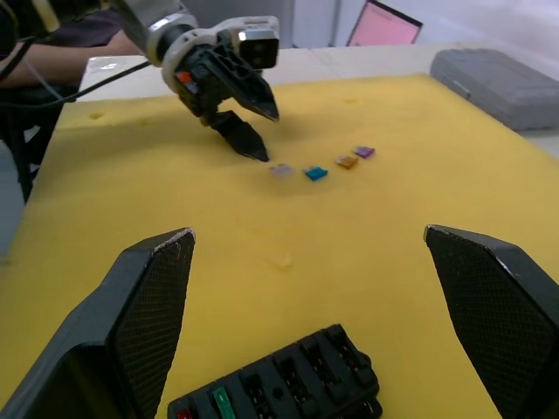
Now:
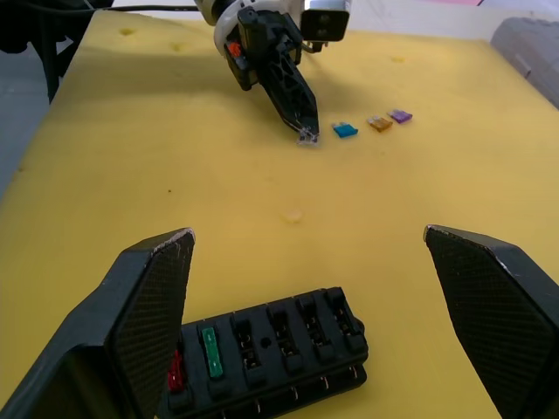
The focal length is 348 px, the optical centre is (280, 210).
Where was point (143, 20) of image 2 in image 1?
[109, 104]
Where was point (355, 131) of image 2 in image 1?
[325, 172]
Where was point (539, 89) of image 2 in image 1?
[481, 108]
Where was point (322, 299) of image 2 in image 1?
[324, 339]
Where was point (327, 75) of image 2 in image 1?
[290, 125]
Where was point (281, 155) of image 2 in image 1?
[261, 207]
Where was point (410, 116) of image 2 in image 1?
[372, 150]
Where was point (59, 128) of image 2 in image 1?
[41, 217]
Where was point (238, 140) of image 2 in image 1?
[217, 199]
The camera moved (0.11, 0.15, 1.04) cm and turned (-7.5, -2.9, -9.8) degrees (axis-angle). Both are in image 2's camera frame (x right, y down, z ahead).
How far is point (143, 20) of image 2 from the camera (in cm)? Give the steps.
Match in image 1: (109, 104)
Lens distortion: small
Corrected for the turn = (109, 104) rotated by (7.5, 2.9, 9.8) degrees = (146, 27)
Shift in y = 27 - 20 = 7 px, too small to triangulate
Depth: about 38.5 cm
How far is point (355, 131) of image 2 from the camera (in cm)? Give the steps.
Match in image 1: (325, 172)
Lens distortion: small
Corrected for the turn = (325, 172) rotated by (7.5, 2.9, 9.8) degrees = (354, 135)
Shift in y = 135 - 131 = 4 px, too small to triangulate
Depth: about 30.1 cm
